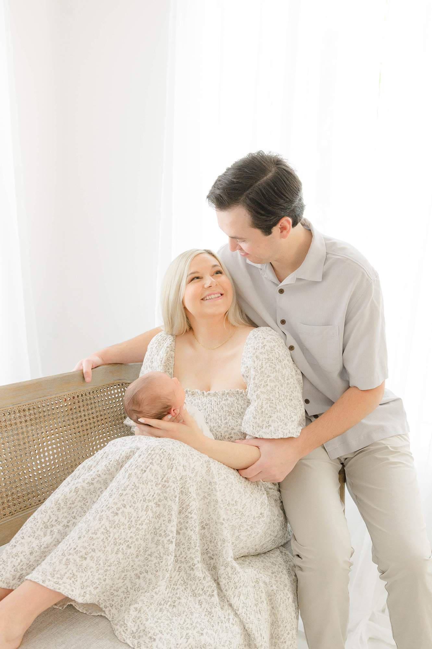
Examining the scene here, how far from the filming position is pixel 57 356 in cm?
292

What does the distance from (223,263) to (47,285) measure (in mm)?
1428

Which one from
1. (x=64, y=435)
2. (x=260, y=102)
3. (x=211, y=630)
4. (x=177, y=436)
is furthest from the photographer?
(x=260, y=102)

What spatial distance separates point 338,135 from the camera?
190cm

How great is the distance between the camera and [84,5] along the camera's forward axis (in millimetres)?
2607

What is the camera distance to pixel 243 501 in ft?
4.48

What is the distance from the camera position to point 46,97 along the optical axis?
8.63 ft

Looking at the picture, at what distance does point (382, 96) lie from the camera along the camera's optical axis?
1.81 metres

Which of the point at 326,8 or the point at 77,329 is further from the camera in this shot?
the point at 77,329

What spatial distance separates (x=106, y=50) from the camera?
103 inches

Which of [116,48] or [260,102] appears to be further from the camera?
[116,48]

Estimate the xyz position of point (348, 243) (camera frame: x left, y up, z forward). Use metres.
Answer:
(-0.45, 0.28, 1.65)

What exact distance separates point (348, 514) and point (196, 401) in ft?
3.05

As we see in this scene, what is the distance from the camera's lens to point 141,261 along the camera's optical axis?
105 inches

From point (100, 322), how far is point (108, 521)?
181 centimetres

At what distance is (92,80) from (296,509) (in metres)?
2.42

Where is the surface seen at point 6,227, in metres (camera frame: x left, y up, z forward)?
(1.01, 0.46, 2.33)

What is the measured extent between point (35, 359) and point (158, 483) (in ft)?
5.45

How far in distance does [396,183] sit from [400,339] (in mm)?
588

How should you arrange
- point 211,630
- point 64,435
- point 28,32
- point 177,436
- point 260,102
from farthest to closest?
point 28,32
point 260,102
point 64,435
point 177,436
point 211,630

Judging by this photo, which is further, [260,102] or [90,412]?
[260,102]

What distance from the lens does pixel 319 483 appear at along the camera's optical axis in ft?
4.99

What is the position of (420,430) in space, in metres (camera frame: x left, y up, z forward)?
(-0.80, -0.41, 1.88)
